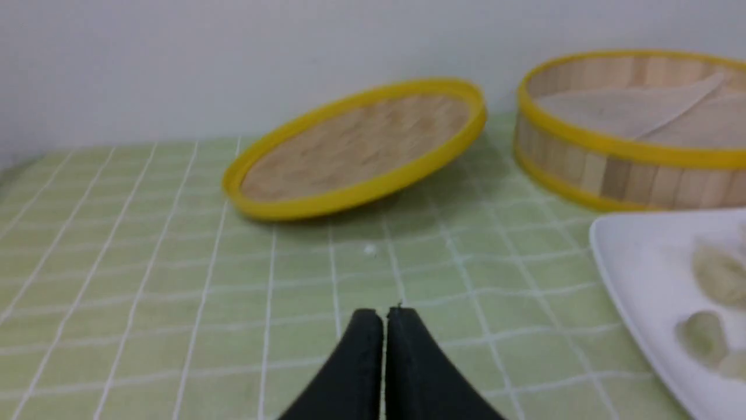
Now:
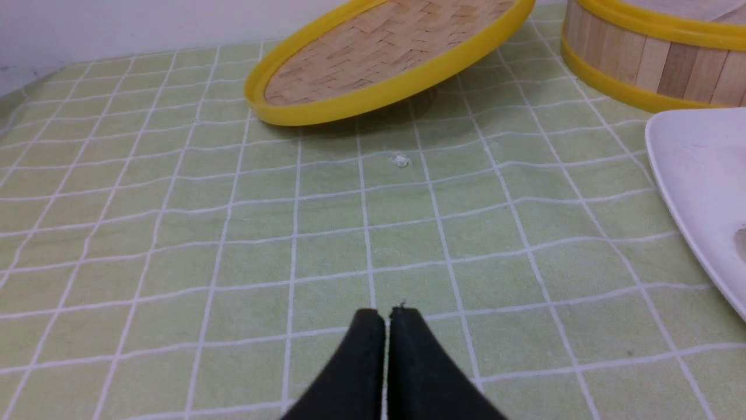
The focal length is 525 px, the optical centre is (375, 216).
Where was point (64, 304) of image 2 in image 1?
[35, 387]
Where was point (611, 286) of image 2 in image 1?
[565, 373]
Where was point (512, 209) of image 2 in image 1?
[473, 298]
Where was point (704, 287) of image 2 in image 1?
[648, 375]
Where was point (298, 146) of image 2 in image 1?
[273, 235]
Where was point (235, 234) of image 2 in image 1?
[210, 319]
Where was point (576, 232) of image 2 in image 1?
[532, 321]
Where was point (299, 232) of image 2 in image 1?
[272, 317]
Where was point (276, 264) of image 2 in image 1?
[249, 350]
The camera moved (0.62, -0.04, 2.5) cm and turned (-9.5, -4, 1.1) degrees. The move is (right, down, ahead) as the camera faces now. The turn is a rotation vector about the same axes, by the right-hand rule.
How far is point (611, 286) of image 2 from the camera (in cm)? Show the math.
In image 1: (565, 373)
Lens distortion: small
Corrected for the turn = (565, 373) rotated by (9.5, 4, -1.1) degrees = (602, 281)
Parallax in x = 602 - 611 = -9 px, too small to triangulate
Depth by eye: about 29.0 cm
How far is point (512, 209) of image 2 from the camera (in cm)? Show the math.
In image 1: (473, 298)
Lens distortion: small
Corrected for the turn = (473, 298) rotated by (9.5, 4, -1.1) degrees = (511, 209)
Parallax in x = 511 - 512 = -1 px, too small to triangulate
Depth by eye: about 34.3 cm
